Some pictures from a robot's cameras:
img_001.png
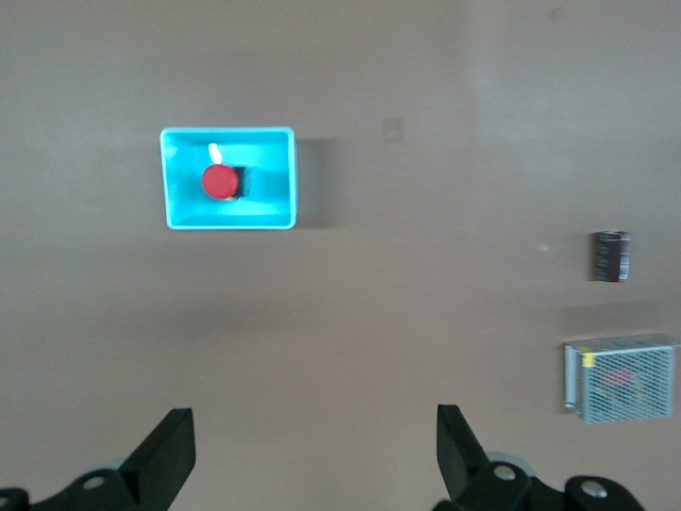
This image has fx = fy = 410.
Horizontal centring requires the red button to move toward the right.
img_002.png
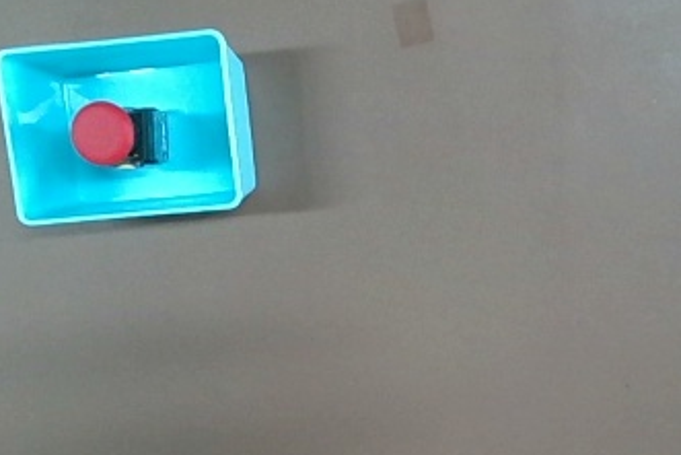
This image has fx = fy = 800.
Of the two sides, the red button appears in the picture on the left.
